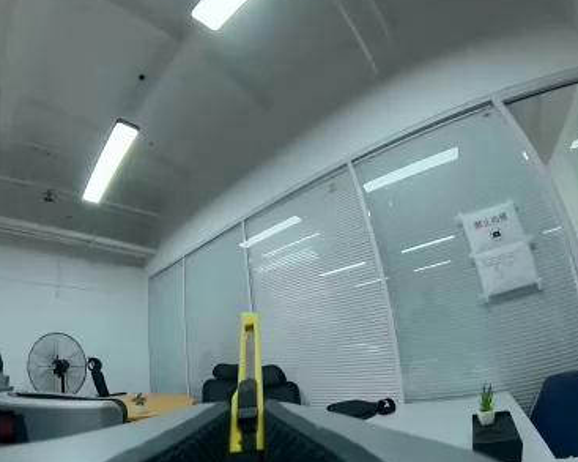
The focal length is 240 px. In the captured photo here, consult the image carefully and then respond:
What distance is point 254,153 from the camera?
95.76 inches

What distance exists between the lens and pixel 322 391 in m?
1.324

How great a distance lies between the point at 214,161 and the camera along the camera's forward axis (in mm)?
2835

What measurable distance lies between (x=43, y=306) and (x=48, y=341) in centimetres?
77.4

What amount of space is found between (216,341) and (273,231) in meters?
1.157

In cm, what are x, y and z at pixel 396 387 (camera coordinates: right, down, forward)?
(63.9, 83.3, 111.7)

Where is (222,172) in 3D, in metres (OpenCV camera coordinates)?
(-0.731, -0.680, 2.671)

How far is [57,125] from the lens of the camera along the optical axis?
6.244 feet

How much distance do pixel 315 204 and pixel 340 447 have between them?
1.812 m

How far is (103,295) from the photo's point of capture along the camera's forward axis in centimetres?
263.6

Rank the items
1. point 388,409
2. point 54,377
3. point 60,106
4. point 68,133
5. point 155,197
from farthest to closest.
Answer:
point 155,197, point 68,133, point 60,106, point 54,377, point 388,409

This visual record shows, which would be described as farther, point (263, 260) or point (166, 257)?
point (166, 257)

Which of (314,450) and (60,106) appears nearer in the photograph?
(314,450)

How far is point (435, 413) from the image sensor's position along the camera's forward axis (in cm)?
81.7

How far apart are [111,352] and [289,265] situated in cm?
274.3

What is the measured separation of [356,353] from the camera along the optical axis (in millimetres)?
1307

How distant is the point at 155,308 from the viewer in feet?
9.335

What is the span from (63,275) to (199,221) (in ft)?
6.968

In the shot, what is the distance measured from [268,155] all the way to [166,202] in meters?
2.033

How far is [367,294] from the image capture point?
1408 millimetres

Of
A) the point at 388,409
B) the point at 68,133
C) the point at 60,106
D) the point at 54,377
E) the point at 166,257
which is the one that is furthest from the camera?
the point at 166,257

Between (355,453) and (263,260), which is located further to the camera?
(263,260)

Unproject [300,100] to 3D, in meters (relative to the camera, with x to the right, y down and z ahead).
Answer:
(0.129, -1.252, 2.255)
